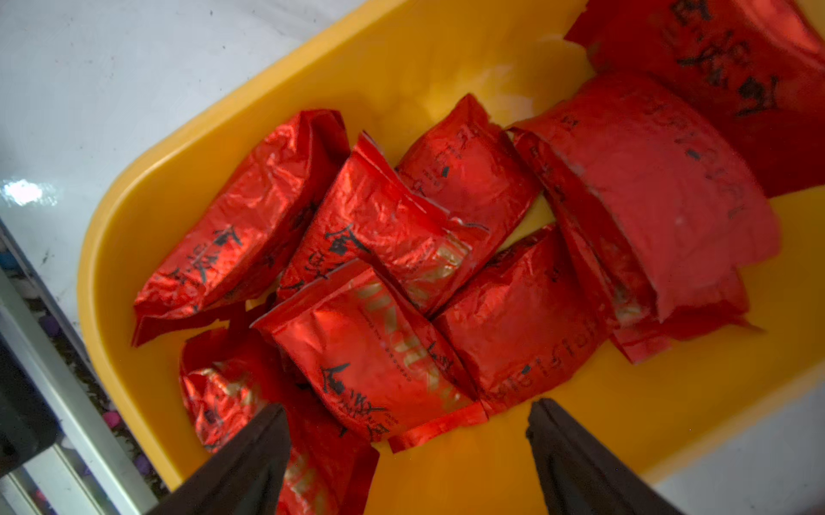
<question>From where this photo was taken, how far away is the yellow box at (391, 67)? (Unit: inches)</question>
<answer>It's 4.0 in away.</answer>
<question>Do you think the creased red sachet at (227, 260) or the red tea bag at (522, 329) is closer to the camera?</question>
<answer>The creased red sachet is nearer the lens.</answer>
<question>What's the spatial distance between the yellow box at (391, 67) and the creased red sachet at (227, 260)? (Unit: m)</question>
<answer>It comes to 0.081 m.</answer>
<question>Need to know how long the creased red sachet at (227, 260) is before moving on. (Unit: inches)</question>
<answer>It's 3.5 in long.</answer>
